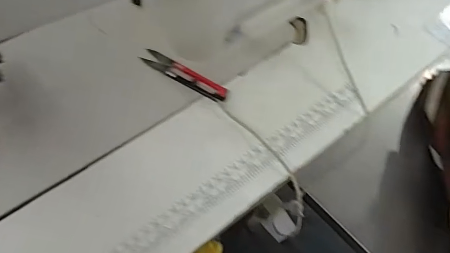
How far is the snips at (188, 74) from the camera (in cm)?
40.3
